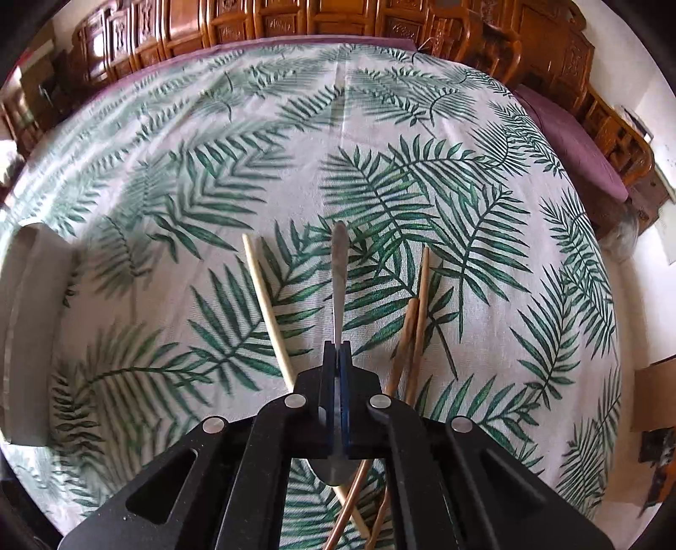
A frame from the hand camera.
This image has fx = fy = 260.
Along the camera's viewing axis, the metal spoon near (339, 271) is 14.7 cm out.
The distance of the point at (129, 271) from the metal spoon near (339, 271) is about 15.5 cm.
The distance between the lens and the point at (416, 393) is 12.7 cm.
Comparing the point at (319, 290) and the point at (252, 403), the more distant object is the point at (319, 290).
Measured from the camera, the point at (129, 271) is 14.7 cm away.
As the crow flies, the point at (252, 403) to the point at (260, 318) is 4.7 cm.
